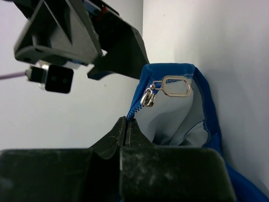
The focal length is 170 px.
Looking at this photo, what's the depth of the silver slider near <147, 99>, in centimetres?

That's 13.2 centimetres.

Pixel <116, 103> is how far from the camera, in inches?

Roughly 26.9 inches.

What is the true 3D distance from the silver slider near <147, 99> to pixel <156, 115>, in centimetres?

Somewhere around 3.7 centimetres.

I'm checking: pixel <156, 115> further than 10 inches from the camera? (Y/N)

N

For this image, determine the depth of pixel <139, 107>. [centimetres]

It's 13.6 centimetres away.

